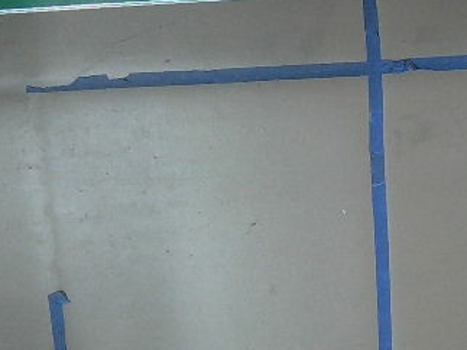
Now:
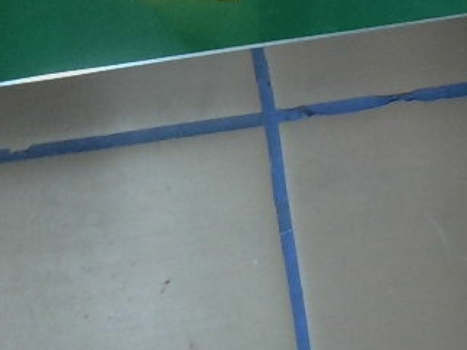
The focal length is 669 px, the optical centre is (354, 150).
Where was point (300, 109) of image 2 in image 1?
[405, 61]
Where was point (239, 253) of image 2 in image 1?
[328, 202]
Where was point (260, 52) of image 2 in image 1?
[371, 0]
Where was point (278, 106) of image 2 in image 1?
[383, 57]
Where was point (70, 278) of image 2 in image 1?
[155, 212]
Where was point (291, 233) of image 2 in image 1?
[382, 186]
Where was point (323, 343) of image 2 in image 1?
[402, 299]
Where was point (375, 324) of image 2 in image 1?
[456, 285]
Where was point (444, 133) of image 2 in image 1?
out of view
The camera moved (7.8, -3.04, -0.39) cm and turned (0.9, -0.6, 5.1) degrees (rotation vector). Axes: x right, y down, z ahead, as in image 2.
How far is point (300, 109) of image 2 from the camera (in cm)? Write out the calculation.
In image 1: (405, 61)
Lens distortion: small
With the camera's turn undone = (405, 61) rotated by (-0.9, 0.6, -5.1) degrees = (404, 67)
Disparity in x = 404 - 300 = 104 px
Pixels from centre = 404 - 354 = 50 px
Depth = (focal length · move right - pixels from centre · move ahead) / disparity = (669 · 7.8 - 50 · (-0.39)) / 104 = (5218.2 - (-19.5)) / 104 = 5237.7 / 104 = 50.4 cm
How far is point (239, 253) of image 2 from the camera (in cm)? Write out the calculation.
In image 1: (328, 202)
Lens distortion: small
With the camera's turn undone = (328, 202) rotated by (-0.9, 0.6, -5.1) degrees = (340, 214)
Disparity in x = 340 - 239 = 101 px
Pixels from centre = 340 - 354 = -14 px
Depth = (focal length · move right - pixels from centre · move ahead) / disparity = (669 · 7.8 - (-14) · (-0.39)) / 101 = (5218.2 - 5.46) / 101 = 5212.74 / 101 = 51.6 cm
